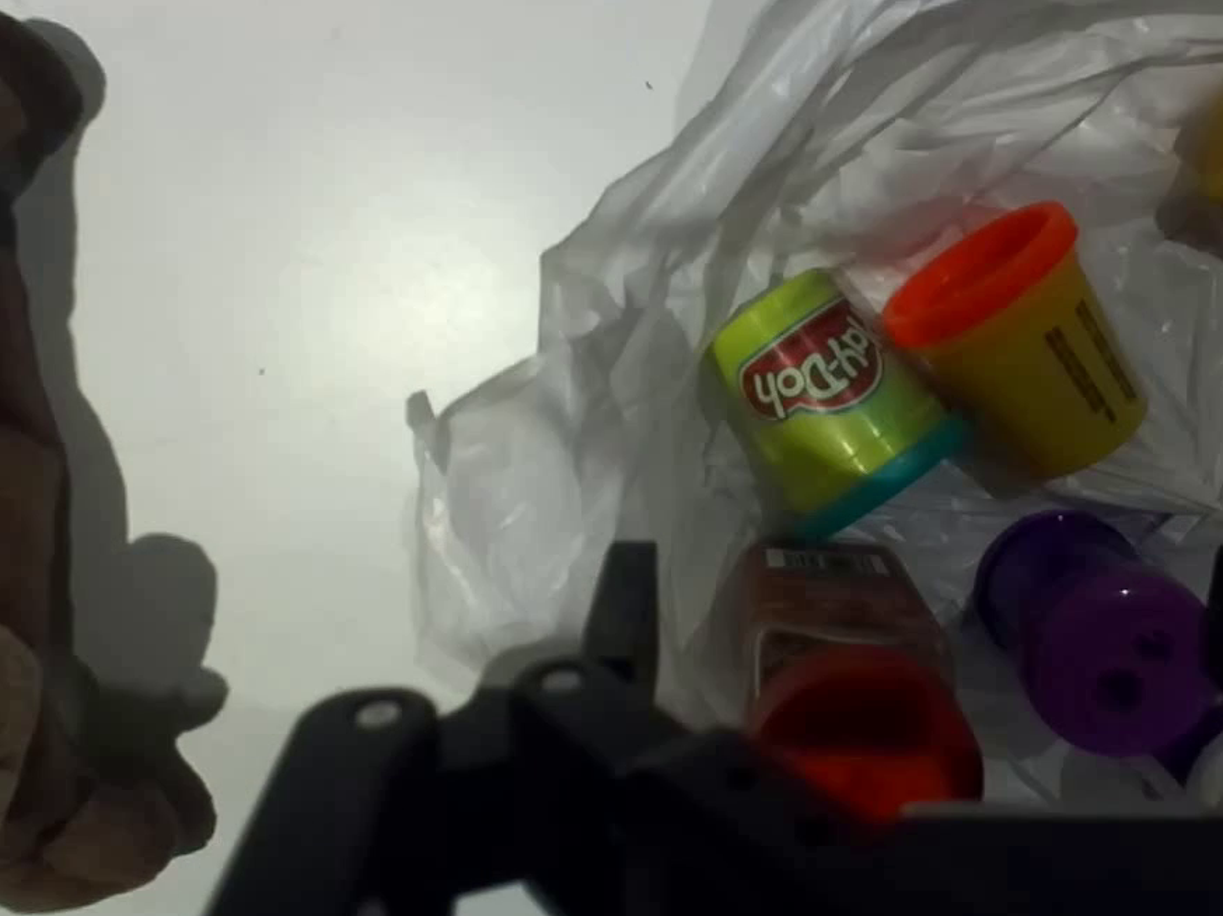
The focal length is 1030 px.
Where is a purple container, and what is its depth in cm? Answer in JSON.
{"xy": [1096, 622], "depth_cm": 23.3}
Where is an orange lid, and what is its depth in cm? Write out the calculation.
Position in the image: (984, 272)
Opposite edges: (890, 337), (1069, 214)
Span in pixels = √((1069 - 890)² + (337 - 214)²) = 217 px
Physical span ≈ 5.0 cm
Distance = focal length · physical span / span in pixels = 1030 · 5.0 / 217 = 23.7 cm
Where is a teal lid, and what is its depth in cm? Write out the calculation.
Position in the image: (946, 436)
Opposite edges: (803, 538), (967, 423)
Span in pixels = √((967 - 803)² + (538 - 423)²) = 200 px
Physical span ≈ 4.8 cm
Distance = focal length · physical span / span in pixels = 1030 · 4.8 / 200 = 24.7 cm
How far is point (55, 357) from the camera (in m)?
0.278
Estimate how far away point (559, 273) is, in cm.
19.8
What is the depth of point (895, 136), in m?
0.252
